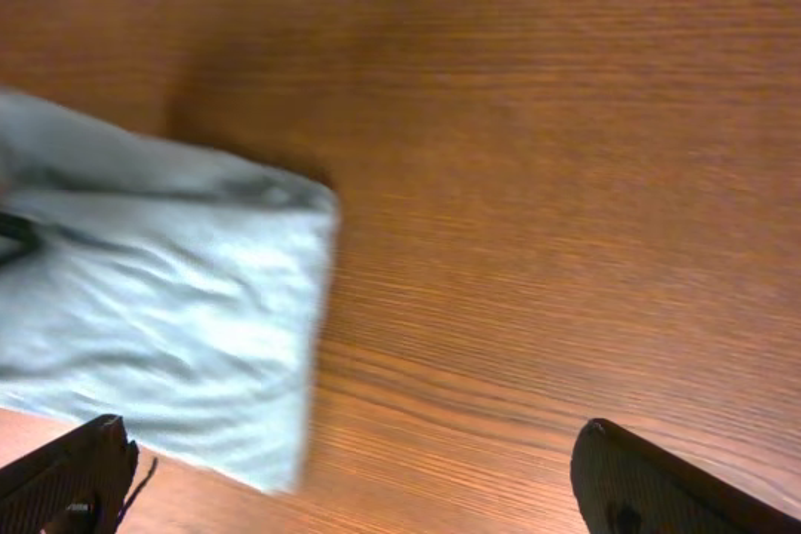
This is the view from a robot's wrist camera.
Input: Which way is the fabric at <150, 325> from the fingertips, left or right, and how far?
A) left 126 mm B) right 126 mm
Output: A
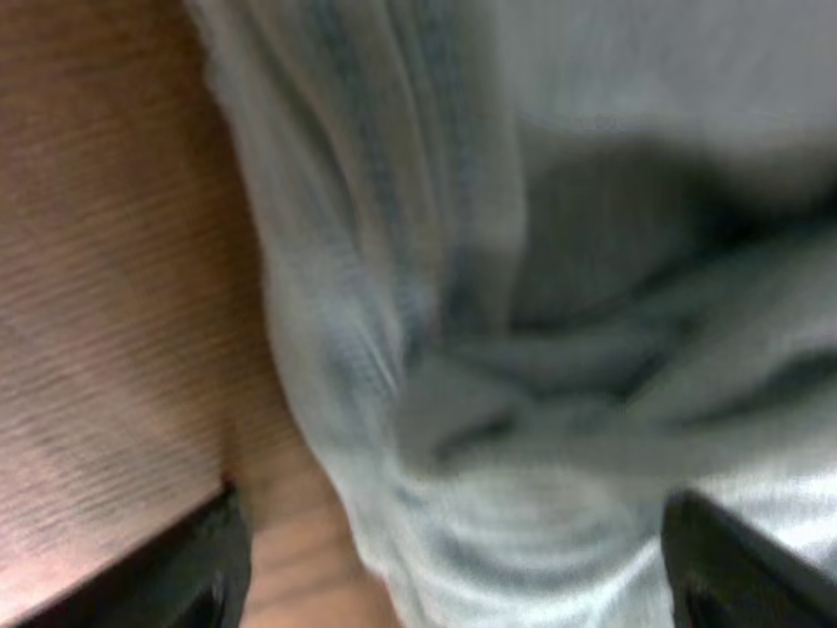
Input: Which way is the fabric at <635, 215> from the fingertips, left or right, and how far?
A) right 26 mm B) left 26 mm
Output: A
